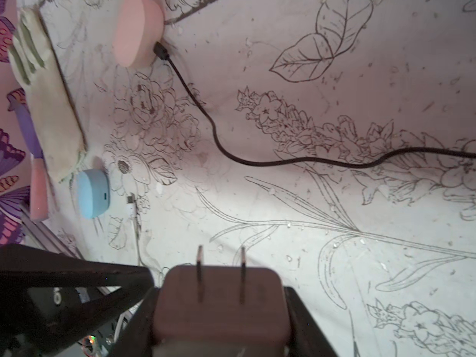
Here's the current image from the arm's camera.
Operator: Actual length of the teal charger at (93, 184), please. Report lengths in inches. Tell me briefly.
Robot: End to end, the teal charger at (93, 184) spans about 2 inches.
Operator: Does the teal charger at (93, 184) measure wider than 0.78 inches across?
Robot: Yes.
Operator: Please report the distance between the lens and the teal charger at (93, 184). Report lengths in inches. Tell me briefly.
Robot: From the lens, the teal charger at (93, 184) is about 12 inches away.
